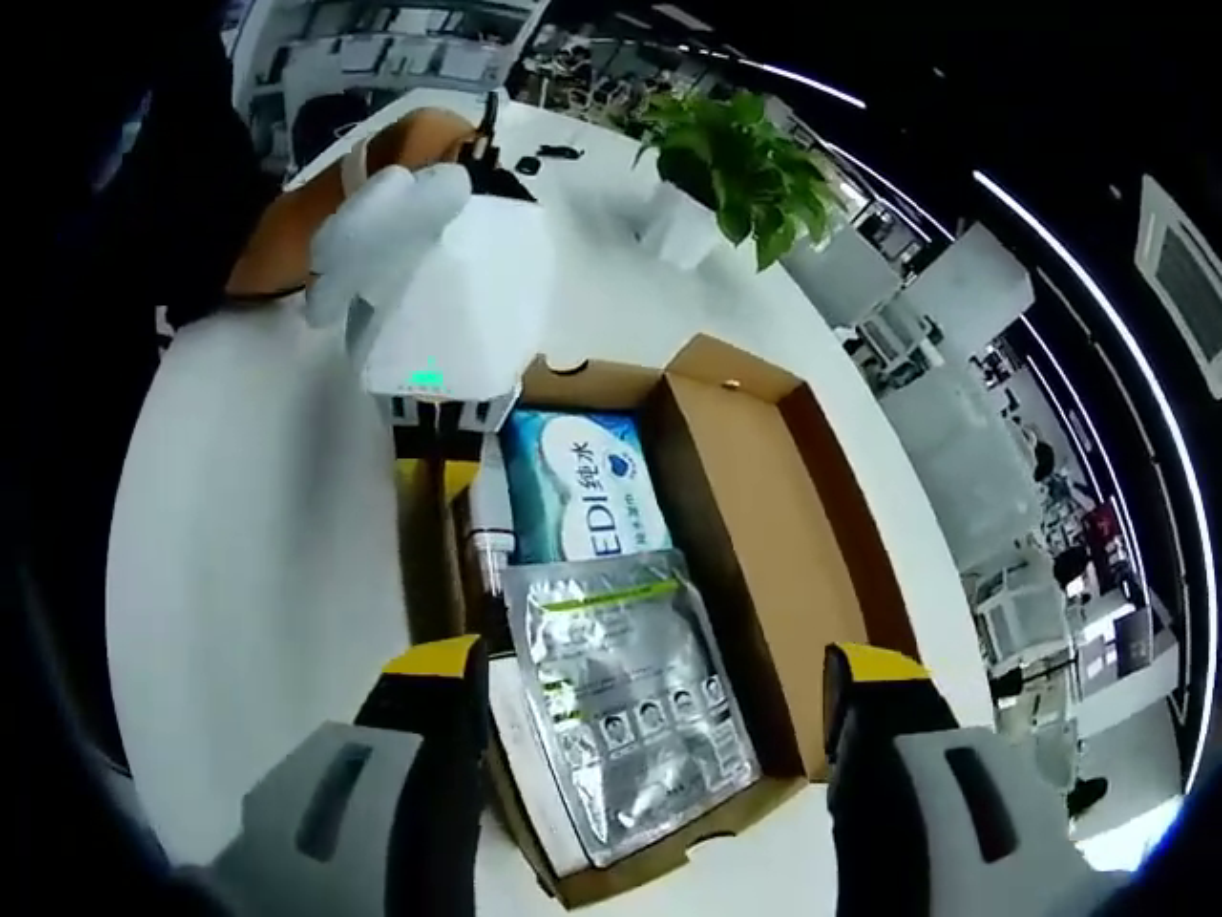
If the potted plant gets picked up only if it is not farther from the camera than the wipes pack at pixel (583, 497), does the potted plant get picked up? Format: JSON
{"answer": "no"}
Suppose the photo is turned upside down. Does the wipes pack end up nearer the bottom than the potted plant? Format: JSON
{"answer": "no"}
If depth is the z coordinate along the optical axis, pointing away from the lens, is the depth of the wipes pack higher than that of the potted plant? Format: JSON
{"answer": "no"}
